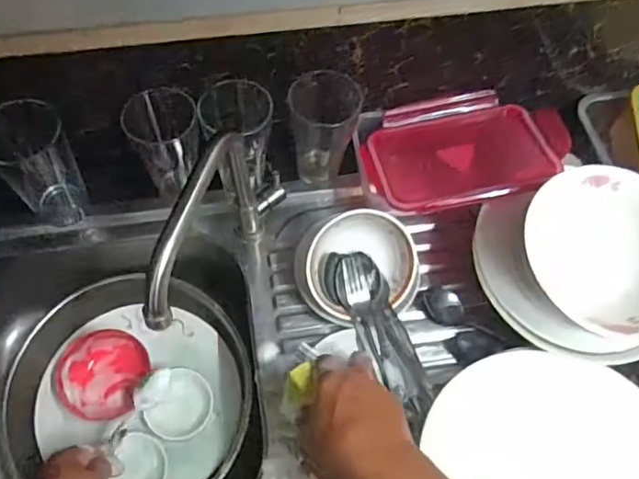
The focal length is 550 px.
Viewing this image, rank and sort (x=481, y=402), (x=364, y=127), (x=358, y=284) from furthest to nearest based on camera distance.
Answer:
(x=364, y=127)
(x=358, y=284)
(x=481, y=402)

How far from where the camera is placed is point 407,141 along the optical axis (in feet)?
2.25

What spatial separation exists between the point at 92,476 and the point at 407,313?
1.203ft

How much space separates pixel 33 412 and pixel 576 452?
2.002 ft

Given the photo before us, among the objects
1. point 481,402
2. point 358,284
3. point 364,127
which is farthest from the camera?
point 364,127

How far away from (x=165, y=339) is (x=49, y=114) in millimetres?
316

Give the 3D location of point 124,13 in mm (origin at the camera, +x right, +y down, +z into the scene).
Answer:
(-139, -161, 380)

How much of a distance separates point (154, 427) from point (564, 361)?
0.47 metres

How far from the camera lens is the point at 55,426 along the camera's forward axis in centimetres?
65.4

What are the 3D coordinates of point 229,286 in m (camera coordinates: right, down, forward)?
(-0.132, 0.068, 0.794)

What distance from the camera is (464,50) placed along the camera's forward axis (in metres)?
0.64

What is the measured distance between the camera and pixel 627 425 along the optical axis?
0.55m

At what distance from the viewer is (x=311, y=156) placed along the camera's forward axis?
704 mm

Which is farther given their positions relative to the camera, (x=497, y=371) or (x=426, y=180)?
(x=426, y=180)

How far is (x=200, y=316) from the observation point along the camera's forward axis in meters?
0.74

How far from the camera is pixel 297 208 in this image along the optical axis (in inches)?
28.74

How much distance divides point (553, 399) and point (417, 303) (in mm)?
166

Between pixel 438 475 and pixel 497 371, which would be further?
pixel 497 371

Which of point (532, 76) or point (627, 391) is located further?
point (532, 76)

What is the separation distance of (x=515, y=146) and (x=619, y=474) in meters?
0.36

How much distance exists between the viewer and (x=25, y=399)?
0.66 m

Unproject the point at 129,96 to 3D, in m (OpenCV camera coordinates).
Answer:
(-0.209, -0.158, 0.587)

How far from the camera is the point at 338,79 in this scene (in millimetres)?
624
